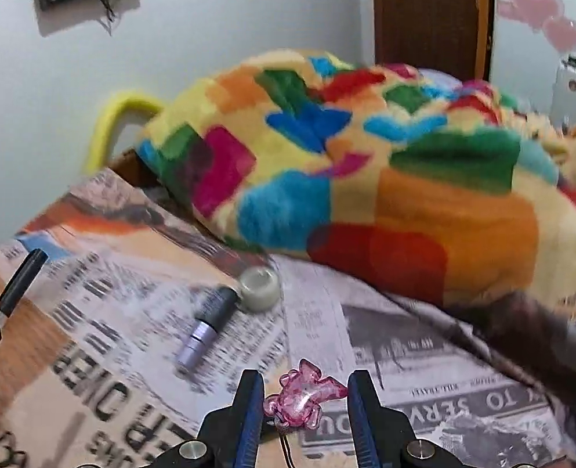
Point to the purple tube, then give the depth in centimeters. It may not be in the frame, in which case answer 'unknown'.
Answer:
x=205, y=331, 31 cm
Need the closer of the pink translucent charm and the surface at x=288, y=173 to the camera. Tell me briefly. It may not be in the frame, in which case answer 'unknown'.
Answer:
the pink translucent charm
If I'm looking through this camera, how far away is the surface at x=350, y=20 (centimeters)? Roughly is fine. Tell me briefly.
Answer:
The surface at x=350, y=20 sits about 228 cm away.
Point to any sheet. It may not be in the frame, in which case answer 'unknown'.
Answer:
x=427, y=404
